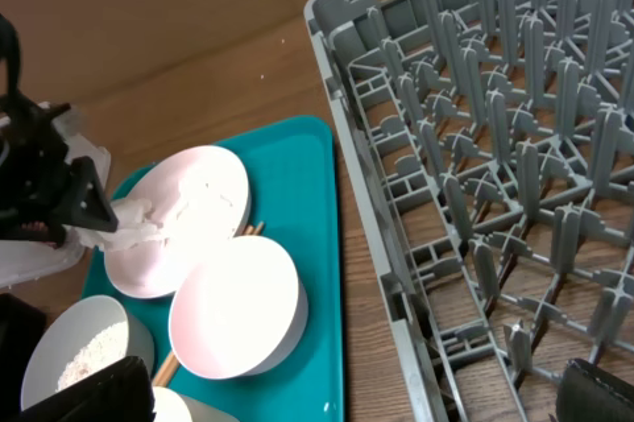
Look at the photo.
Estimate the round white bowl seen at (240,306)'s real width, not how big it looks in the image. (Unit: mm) Looks like 115 millimeters.
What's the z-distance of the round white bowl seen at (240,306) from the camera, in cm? Roughly 38.1 centimeters from the viewpoint.
